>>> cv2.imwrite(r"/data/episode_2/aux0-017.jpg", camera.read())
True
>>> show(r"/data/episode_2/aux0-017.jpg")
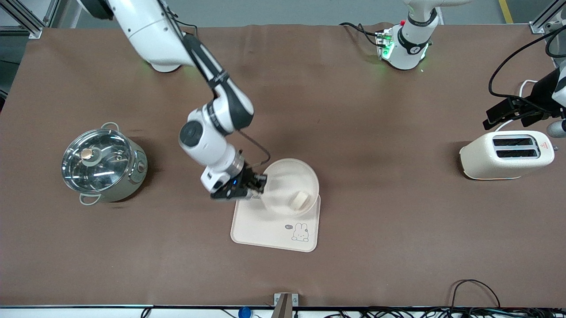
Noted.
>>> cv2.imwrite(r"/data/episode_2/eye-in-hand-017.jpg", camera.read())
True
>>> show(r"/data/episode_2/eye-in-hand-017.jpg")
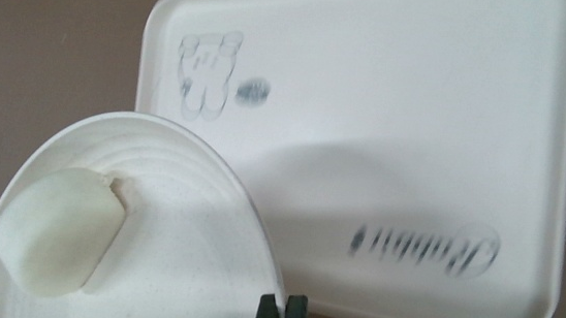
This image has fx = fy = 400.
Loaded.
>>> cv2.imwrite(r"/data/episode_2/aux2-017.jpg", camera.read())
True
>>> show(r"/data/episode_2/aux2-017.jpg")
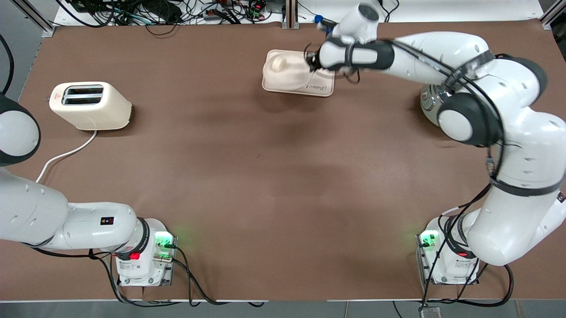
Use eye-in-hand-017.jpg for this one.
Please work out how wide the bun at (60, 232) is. roughly 1.8 inches
